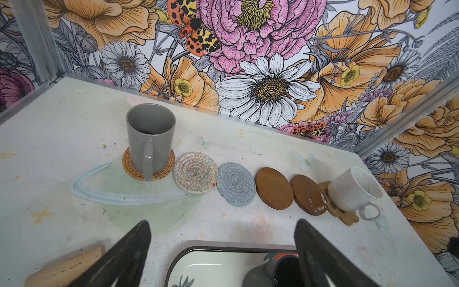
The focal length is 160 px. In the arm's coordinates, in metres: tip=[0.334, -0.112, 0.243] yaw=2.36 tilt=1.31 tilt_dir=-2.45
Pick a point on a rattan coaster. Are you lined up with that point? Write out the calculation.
Rattan coaster: pixel (133, 172)
Spot straight below the gripper: below the image
Error right in the image ~ -0.115 m
Error up in the image ~ 0.167 m
Image right, in the arm's axes = (cos(yaw), sin(yaw)) = (cos(2.36), sin(2.36)) = (-0.710, 0.704)
Image up, in the arm's axes = (-sin(yaw), cos(yaw)) = (-0.704, -0.710)
Move = error right * image right + error up * image up = -0.115 * (-0.710, 0.704) + 0.167 * (-0.704, -0.710) = (-0.036, -0.200) m
New position = tip + move = (0.334, -0.112) + (-0.036, -0.200) = (0.298, -0.312) m
Distance to move = sqrt((-0.036)**2 + (-0.200)**2) = 0.203 m
Lined up (within 0.02 m)? 0.203 >= 0.02, so no
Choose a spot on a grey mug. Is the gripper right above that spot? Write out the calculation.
Grey mug: pixel (150, 120)
Spot straight below the gripper: below the image
Error right in the image ~ -0.103 m
Error up in the image ~ 0.227 m
Image right, in the arm's axes = (cos(yaw), sin(yaw)) = (cos(2.36), sin(2.36)) = (-0.710, 0.704)
Image up, in the arm's axes = (-sin(yaw), cos(yaw)) = (-0.704, -0.710)
Move = error right * image right + error up * image up = -0.103 * (-0.710, 0.704) + 0.227 * (-0.704, -0.710) = (-0.087, -0.234) m
New position = tip + move = (0.334, -0.112) + (-0.087, -0.234) = (0.247, -0.346) m
Distance to move = sqrt((-0.087)**2 + (-0.234)**2) = 0.250 m
Lined up (within 0.02 m)? 0.250 >= 0.02, so no
